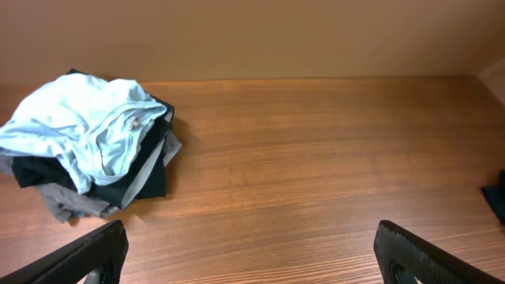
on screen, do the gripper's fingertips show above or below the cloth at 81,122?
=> below
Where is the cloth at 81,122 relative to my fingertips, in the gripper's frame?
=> left: 285 mm; down: 84 mm; forward: 322 mm
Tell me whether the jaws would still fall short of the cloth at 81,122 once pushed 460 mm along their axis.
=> no
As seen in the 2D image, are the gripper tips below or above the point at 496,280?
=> above
